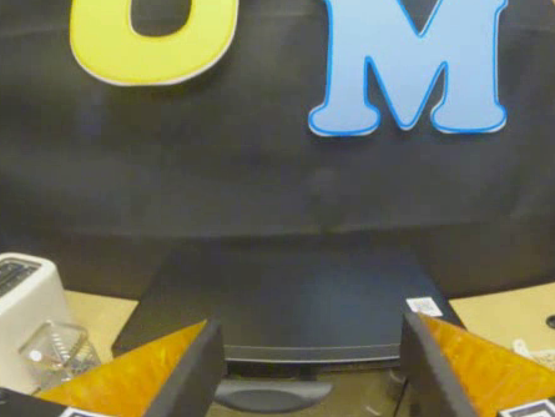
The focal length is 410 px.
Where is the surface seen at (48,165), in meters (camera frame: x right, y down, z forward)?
(-0.420, -0.071, 0.642)

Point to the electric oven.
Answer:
(293, 353)

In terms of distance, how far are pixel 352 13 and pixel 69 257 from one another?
0.733 meters

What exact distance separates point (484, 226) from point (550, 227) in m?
0.168

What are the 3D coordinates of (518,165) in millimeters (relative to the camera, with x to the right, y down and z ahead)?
(441, -74, 635)

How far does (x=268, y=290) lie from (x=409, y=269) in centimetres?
17.7

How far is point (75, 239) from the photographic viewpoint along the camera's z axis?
0.698m

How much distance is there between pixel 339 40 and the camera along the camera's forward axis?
57.4 centimetres

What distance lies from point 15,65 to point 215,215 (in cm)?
49.1

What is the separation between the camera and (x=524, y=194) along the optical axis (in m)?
0.654

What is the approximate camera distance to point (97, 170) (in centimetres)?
64.5

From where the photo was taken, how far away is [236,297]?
0.437 metres

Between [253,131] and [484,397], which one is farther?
[253,131]

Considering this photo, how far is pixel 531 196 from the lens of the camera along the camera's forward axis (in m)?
0.655

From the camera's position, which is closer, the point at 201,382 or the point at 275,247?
the point at 201,382

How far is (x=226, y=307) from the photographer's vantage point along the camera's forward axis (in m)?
0.416

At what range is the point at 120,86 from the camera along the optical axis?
23.44 inches

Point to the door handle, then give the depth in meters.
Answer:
[256,395], 0.319 meters

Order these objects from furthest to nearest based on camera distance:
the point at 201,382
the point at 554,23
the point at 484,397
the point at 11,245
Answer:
the point at 11,245 > the point at 554,23 > the point at 201,382 > the point at 484,397
